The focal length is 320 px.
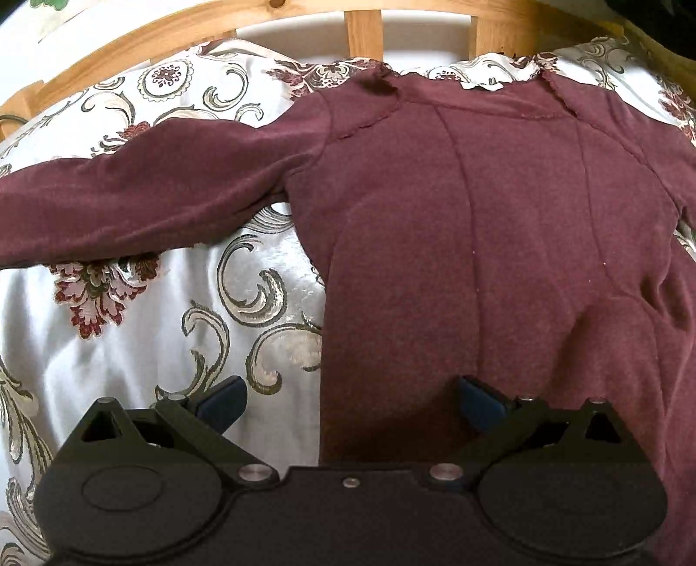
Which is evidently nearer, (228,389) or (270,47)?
(228,389)

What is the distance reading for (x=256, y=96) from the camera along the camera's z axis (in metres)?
0.29

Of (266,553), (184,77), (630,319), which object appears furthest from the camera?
(184,77)

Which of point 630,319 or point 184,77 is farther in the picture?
point 184,77

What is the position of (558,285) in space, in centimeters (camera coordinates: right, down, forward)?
(13.1, -0.9, 17.7)

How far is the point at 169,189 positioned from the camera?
19.5 centimetres

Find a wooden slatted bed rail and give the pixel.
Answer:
(360, 25)

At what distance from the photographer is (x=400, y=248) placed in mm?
187

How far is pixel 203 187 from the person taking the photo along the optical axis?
20.4cm

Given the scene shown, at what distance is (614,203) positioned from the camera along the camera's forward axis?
0.667 ft

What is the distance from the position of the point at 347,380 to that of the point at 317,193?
130mm

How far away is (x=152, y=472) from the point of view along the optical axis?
5.2 centimetres

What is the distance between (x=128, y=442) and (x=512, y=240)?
0.22 meters

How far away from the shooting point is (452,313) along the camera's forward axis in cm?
16.6

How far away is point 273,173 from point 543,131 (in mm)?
241

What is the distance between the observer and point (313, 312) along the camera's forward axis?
0.18 m

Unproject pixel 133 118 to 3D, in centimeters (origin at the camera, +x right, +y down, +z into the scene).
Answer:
(-21.1, -17.5, 22.6)

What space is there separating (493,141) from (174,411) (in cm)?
27.9

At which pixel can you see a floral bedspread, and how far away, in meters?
(129, 339), 0.164 meters
